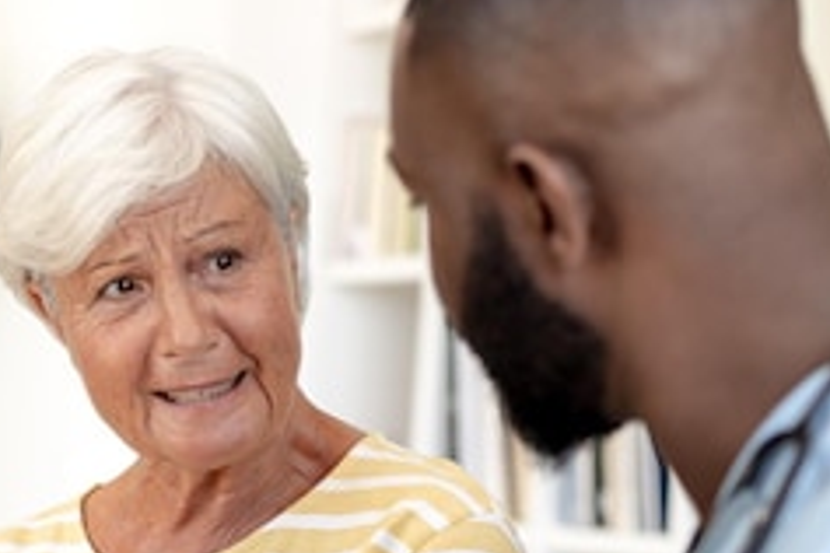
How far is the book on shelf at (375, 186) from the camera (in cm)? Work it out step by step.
Edges: (377, 117), (376, 263)
True size ≈ 24.6 cm
Size in pixels = √((377 - 376)² + (263 - 117)²) = 146 px
Focal length ≈ 2940 px
Distance = focal length × true size / size in pixels = 2940 × 24.6 / 146 = 495.4 cm
